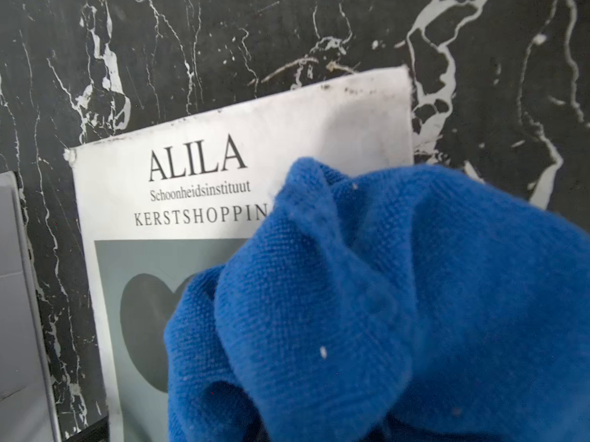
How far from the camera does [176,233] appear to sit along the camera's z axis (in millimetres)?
146

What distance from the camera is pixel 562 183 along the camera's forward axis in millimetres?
88

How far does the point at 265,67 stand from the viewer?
0.126 m

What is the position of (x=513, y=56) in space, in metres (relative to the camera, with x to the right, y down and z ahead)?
(0.079, -0.055, 0.089)

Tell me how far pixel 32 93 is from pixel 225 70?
0.160 meters

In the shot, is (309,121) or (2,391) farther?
(2,391)

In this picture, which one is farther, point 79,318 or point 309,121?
point 79,318

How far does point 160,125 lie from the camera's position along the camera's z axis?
151mm

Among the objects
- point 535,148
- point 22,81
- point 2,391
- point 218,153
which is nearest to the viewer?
point 535,148

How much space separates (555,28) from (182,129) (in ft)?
0.528

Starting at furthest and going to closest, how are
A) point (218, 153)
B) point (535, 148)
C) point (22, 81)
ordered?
point (22, 81) → point (218, 153) → point (535, 148)

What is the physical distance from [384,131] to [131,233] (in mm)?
149

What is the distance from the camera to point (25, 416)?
23.4 cm

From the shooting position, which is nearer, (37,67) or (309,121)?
(309,121)

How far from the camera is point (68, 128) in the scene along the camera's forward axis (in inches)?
7.29

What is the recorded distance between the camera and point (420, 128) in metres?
0.103

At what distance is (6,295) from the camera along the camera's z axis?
0.233 m

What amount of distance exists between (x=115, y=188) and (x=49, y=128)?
0.077 metres

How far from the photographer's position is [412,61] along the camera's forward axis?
10.2 centimetres

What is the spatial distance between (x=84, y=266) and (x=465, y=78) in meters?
0.244

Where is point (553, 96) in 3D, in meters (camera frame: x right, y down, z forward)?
(0.091, -0.041, 0.086)

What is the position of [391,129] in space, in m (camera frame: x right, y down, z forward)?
(0.040, -0.035, 0.106)

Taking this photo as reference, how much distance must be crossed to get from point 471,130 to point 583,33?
42 mm
